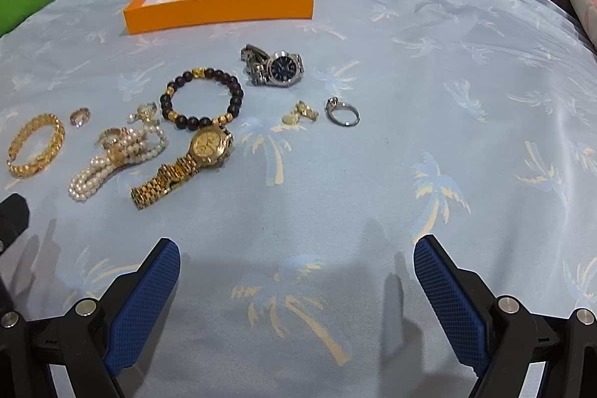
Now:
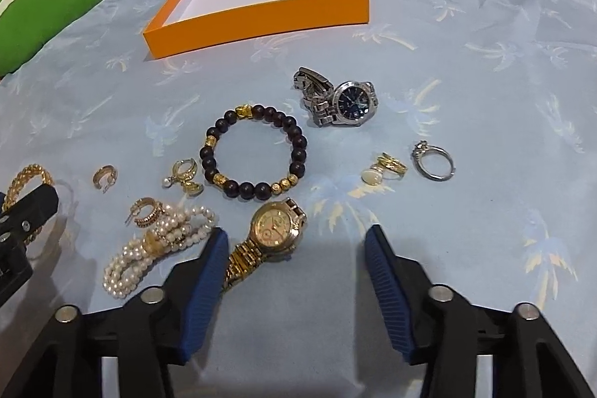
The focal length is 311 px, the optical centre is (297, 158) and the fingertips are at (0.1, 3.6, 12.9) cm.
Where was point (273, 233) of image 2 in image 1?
[207, 148]
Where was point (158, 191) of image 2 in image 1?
[123, 125]
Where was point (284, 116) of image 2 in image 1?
[229, 76]
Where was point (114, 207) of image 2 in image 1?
[86, 137]
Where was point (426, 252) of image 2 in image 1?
[327, 171]
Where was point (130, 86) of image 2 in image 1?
[106, 54]
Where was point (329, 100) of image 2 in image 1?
[264, 65]
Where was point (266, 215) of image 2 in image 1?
[202, 135]
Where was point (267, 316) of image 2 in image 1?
[196, 208]
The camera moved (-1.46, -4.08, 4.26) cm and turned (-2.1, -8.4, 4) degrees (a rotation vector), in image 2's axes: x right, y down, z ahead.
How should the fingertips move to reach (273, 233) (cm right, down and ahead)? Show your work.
In image 1: (207, 148)
Lens distortion: small
Without the rotation = (207, 148) rotated by (2.1, 8.4, -4) degrees = (254, 142)
Disparity in y = 142 - 233 = -91 px
Pixels from centre = 142 - 158 = -16 px
Depth = (focal length * move down - pixels from centre * move ahead) / disparity = (311 * (-4.08) - (-16) * 4.26) / (-91) = (-1268.88 - (-68.16)) / (-91) = -1200.72 / (-91) = 13.2 cm
Right of the camera = (x - centre x) * depth / focal length = (273 - 297) * 13.2 / 311 = -1.0 cm
Down from the camera = (y - centre y) * depth / focal length = (233 - 158) * 13.2 / 311 = 3.2 cm
Offset = (right, down, depth) - fingertips = (-1.0, 3.2, 13.2) - (0.1, 3.6, 12.9) = (-1.1, -0.4, 0.3) cm
Between the fingers? yes
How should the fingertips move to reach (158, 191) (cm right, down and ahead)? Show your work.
In image 1: (123, 125)
Lens distortion: too large to triangulate
Depth ~ 16.1 cm
Right of the camera ~ -7.8 cm
Down from the camera ~ 1.9 cm
Offset = (right, down, depth) - fingertips = (-7.8, 1.9, 16.1) - (0.1, 3.6, 12.9) = (-7.9, -1.7, 3.2) cm
Between the fingers? no
